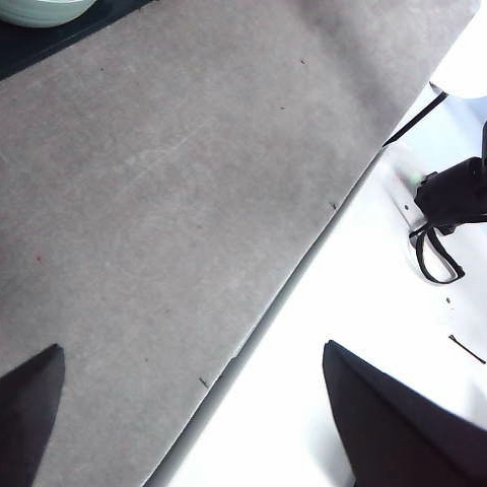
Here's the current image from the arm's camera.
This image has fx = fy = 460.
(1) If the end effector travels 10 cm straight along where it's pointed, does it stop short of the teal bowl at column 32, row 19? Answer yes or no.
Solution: yes
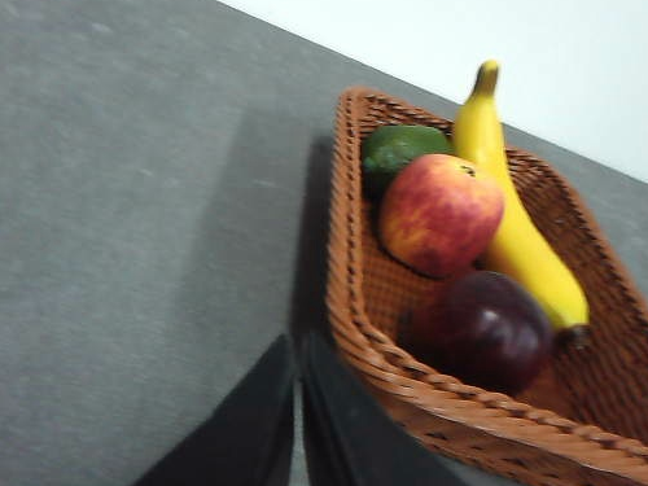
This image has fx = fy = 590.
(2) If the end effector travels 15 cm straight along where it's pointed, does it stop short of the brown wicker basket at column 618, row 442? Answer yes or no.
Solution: no
